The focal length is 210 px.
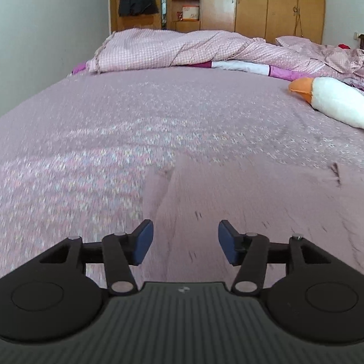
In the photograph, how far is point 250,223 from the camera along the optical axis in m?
0.228

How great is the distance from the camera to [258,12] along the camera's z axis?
179.8 cm

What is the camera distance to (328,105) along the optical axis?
475 millimetres

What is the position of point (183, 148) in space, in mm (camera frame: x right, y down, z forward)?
(3, -54, 339)

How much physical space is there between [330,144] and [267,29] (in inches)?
98.41

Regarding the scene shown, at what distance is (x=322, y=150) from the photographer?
1.152 feet

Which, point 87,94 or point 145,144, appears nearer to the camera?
point 145,144

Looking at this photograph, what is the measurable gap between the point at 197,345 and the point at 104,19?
366.7cm

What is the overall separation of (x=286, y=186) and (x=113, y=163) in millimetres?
260

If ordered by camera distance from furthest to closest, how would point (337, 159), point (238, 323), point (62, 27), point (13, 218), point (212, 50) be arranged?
point (62, 27) → point (212, 50) → point (337, 159) → point (13, 218) → point (238, 323)

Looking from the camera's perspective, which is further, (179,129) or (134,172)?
(179,129)

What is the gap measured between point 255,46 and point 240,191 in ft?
2.945

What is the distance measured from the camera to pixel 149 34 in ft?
3.159

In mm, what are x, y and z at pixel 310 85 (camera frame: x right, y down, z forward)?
(401, -300, 510)

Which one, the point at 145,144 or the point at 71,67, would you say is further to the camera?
the point at 71,67

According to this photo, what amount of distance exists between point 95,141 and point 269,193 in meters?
0.302

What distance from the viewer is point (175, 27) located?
233.9 cm

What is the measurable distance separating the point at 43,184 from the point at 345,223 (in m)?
0.445

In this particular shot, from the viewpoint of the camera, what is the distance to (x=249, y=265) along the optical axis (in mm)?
73

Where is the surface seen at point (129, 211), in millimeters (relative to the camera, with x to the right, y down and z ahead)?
(-62, 35, 241)

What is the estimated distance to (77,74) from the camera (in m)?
0.837

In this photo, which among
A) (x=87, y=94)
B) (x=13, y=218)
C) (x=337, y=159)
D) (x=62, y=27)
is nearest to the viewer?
(x=13, y=218)

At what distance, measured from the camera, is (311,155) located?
33.9 centimetres
